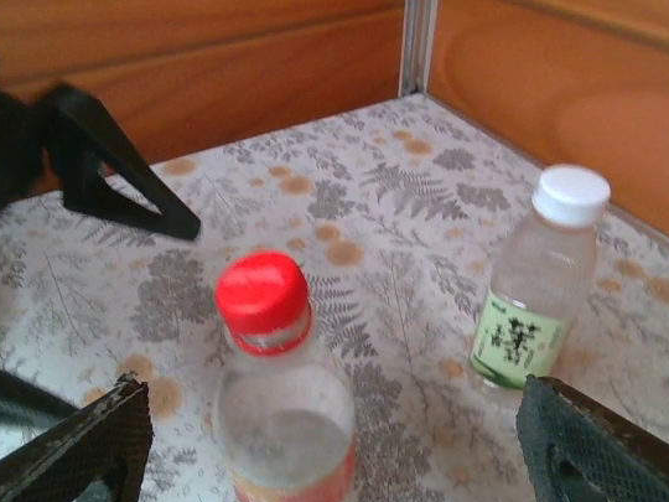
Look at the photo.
Straight-line range from the fingertips to the short bottle seen at [284, 404]: 0.09m.
The remaining forward travel before the fingers are even with the red cap seen at [263, 290] is 0.06m.
The white cap seen at [570, 197] lies roughly 0.23m from the fingertips.
Along where the gripper points, the separation between its tips and the green-yellow label is 0.20m.
